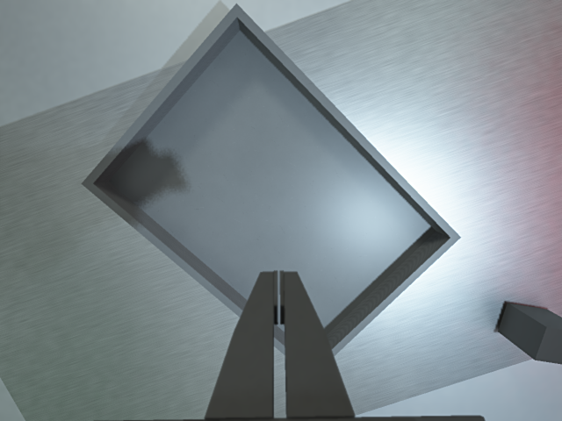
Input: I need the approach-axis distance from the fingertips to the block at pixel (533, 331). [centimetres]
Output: That'd be 5.8 centimetres.
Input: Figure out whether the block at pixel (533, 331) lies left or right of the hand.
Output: Right.
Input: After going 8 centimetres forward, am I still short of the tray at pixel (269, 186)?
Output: Yes.
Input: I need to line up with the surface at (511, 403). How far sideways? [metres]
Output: For the surface at (511, 403): 0.252 metres right.
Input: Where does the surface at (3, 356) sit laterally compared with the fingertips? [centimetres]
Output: Should be 27.2 centimetres left.
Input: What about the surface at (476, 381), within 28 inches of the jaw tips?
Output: Yes.
